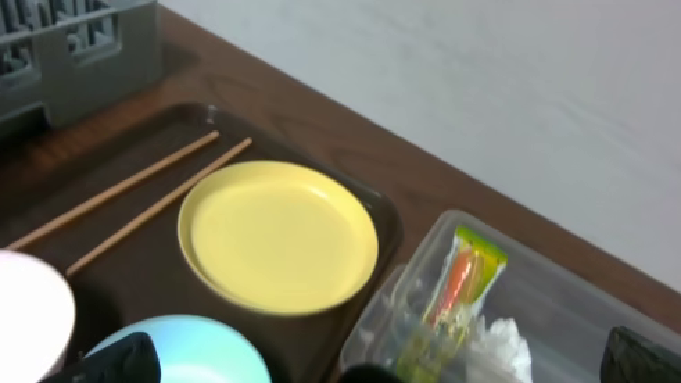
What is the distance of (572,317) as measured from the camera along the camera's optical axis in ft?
1.22

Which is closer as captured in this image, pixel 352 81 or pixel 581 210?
pixel 581 210

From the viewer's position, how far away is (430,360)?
1.129 ft

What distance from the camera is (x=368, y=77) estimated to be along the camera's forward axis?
2.012 ft

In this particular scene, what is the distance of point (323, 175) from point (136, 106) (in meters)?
0.23

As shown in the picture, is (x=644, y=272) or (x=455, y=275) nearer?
(x=455, y=275)

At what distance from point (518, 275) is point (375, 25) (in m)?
0.36

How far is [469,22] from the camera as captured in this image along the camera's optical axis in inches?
20.30

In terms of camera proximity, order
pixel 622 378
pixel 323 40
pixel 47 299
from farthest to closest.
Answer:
pixel 323 40 > pixel 47 299 > pixel 622 378

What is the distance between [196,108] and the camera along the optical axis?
540mm

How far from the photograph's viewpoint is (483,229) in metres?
0.38

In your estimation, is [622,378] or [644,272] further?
[644,272]

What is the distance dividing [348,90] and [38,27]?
0.39 metres

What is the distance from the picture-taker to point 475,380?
344mm

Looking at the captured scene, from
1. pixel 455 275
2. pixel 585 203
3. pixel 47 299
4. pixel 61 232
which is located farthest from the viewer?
pixel 585 203

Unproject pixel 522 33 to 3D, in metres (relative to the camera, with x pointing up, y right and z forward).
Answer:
(0.175, 0.203, 0.492)

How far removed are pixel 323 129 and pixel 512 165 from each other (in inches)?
9.82

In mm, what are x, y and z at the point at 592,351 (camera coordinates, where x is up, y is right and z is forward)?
(-143, 225, 380)

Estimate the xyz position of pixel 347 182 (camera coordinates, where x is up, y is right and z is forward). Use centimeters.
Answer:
(1.0, 0.9, 51.7)

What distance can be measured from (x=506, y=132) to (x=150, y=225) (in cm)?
41.6

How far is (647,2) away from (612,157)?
0.17 meters

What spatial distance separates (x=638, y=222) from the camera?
520 mm

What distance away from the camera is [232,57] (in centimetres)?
67.2
